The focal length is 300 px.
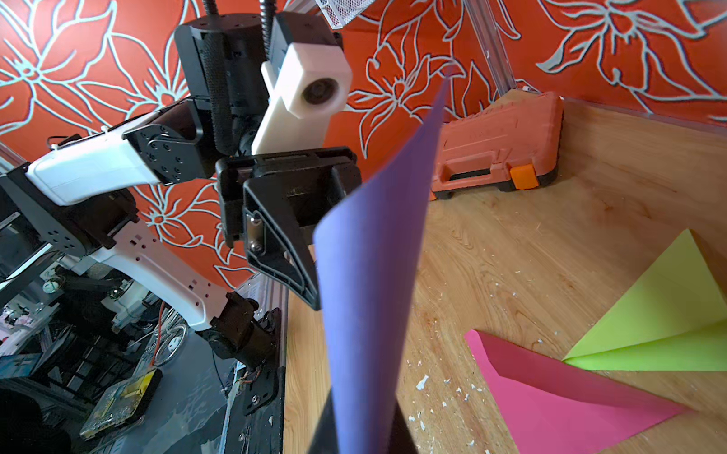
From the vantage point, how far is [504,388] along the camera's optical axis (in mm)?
347

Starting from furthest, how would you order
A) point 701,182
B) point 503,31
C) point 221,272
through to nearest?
point 221,272
point 503,31
point 701,182

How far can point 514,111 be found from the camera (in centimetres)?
58.0

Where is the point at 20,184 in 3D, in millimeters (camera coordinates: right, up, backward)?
(-388, 45, -334)

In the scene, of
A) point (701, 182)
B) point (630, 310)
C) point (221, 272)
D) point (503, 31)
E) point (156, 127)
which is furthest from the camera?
point (221, 272)

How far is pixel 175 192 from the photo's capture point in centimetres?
76.2

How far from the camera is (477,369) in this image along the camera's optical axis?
37.7 centimetres

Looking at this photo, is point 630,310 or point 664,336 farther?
point 630,310

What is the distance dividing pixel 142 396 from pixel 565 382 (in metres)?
0.884

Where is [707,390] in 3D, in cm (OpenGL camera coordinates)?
(28.5, -12.5, -26.4)

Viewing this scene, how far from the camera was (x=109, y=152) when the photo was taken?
0.309 metres

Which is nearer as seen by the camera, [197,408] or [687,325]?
[687,325]

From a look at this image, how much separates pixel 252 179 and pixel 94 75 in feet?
2.317

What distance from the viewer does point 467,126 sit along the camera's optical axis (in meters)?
0.641

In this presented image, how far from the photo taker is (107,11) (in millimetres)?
564

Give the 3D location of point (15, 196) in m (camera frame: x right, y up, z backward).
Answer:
(-0.406, 0.033, -0.346)

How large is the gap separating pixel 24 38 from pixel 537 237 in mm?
984

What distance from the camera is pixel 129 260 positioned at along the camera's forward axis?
418 millimetres

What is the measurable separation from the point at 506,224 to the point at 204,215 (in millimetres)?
726

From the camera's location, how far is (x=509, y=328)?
0.386 meters

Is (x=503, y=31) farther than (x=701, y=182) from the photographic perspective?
Yes

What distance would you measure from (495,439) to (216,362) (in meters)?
0.605

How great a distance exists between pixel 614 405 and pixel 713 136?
1.179 ft
